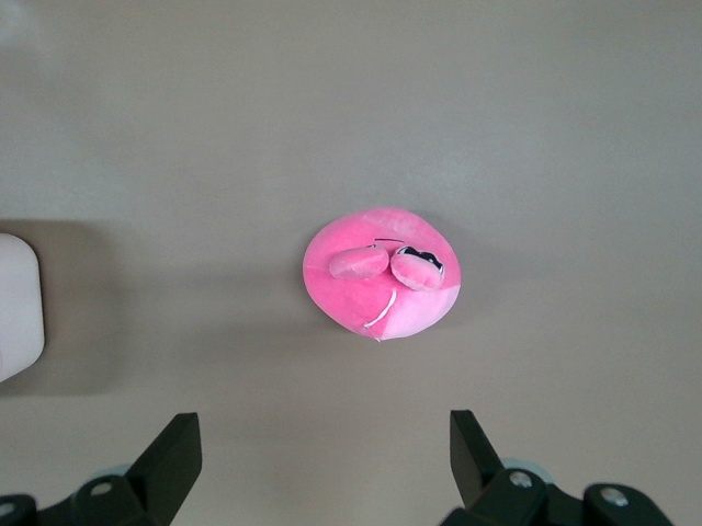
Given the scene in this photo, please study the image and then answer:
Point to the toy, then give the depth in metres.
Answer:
[381,271], 0.422 metres

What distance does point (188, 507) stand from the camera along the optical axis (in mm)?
636

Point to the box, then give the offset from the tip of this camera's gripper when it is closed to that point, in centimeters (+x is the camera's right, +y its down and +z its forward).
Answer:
(18, 308), offset (-41.5, -0.4, 37.0)

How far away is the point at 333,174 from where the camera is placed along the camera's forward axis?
57.2 centimetres

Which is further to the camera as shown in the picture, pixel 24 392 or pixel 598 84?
pixel 24 392

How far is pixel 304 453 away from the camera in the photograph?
2.041ft

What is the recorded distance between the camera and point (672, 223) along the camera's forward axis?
0.57m

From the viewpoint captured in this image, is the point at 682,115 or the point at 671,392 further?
the point at 671,392

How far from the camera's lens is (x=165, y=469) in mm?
122

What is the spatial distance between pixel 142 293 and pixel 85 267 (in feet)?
0.29

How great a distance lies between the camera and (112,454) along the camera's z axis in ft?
2.06

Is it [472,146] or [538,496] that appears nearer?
[538,496]

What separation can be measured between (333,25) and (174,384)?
542 mm

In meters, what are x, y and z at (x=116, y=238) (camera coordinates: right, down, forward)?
(-0.331, -0.037, 0.590)

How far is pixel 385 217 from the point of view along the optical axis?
0.50 metres

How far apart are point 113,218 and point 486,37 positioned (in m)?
0.56

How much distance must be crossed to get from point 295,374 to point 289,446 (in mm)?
112

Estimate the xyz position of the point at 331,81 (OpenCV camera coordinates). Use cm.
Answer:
(-2.9, -24.1, 55.7)

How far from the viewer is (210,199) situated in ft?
1.90
